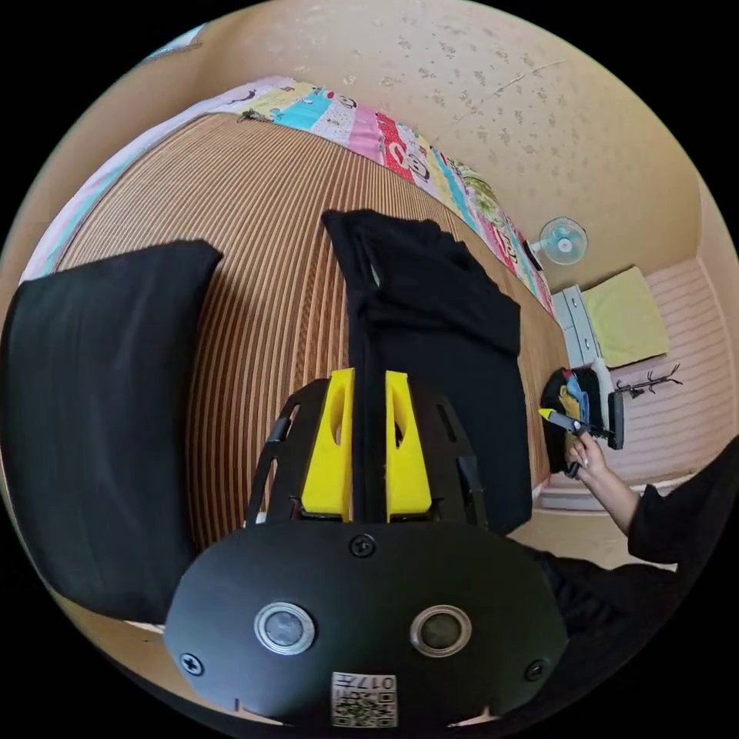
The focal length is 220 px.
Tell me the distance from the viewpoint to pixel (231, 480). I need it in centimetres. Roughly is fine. approx. 14 centimetres
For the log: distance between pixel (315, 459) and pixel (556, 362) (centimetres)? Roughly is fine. approx. 117 centimetres
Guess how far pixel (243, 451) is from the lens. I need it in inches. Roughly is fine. approx. 6 inches
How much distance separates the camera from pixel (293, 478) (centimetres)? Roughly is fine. approx. 7 centimetres
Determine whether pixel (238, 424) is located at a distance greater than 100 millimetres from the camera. yep
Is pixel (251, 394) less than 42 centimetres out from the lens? yep
